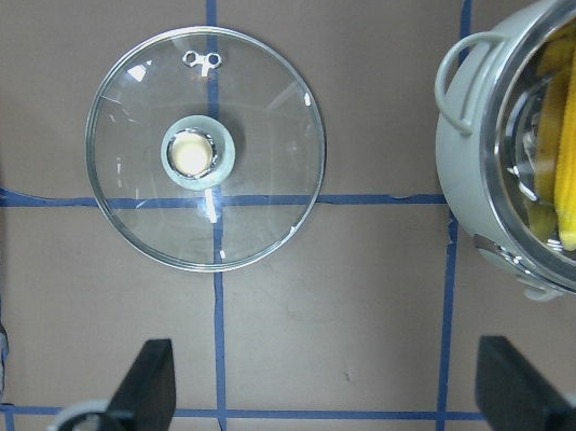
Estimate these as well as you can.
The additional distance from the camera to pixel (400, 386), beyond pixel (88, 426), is 437 millimetres.
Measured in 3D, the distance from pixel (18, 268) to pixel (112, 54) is 242 millimetres.
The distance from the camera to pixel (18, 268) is 526 millimetres.
